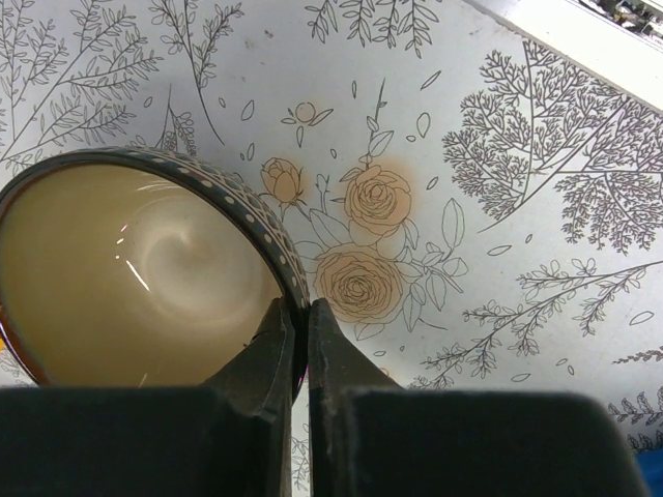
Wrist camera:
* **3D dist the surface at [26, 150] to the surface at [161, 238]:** 9.4 cm
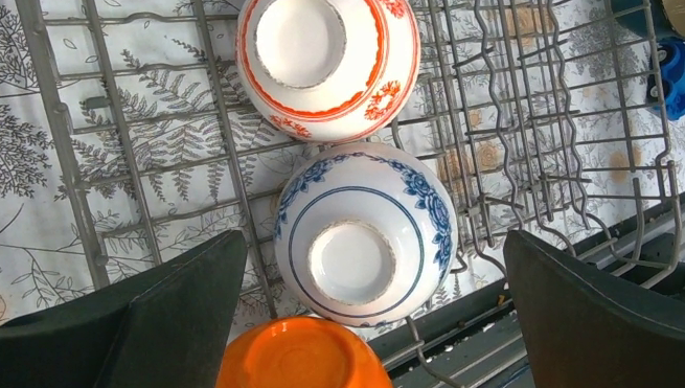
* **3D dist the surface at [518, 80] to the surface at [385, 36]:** 23.9 cm
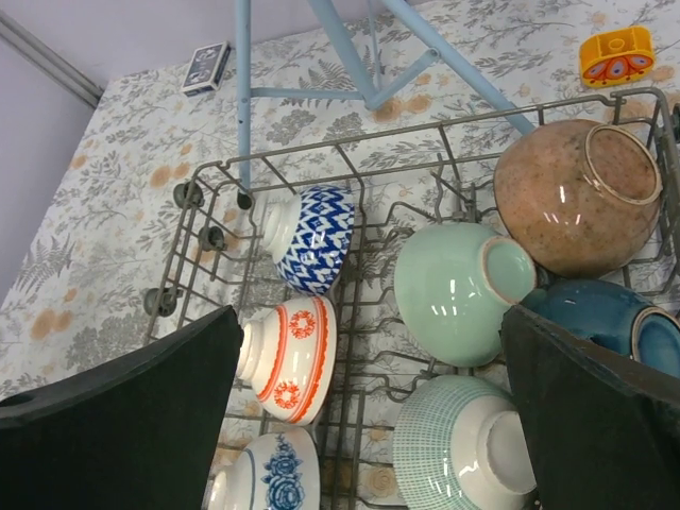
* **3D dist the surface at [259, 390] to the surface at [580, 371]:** 31.8 cm
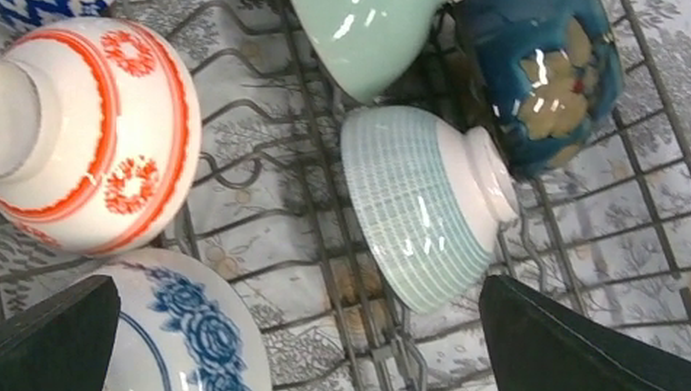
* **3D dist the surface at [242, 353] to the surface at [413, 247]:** 8.9 cm
